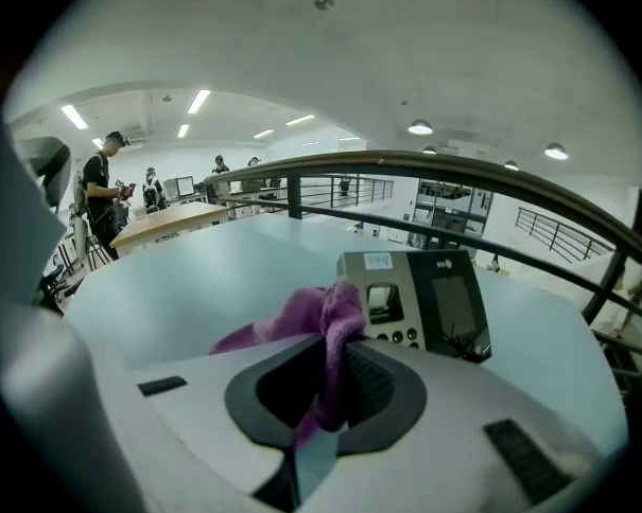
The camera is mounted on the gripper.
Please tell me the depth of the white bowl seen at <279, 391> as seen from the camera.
not found
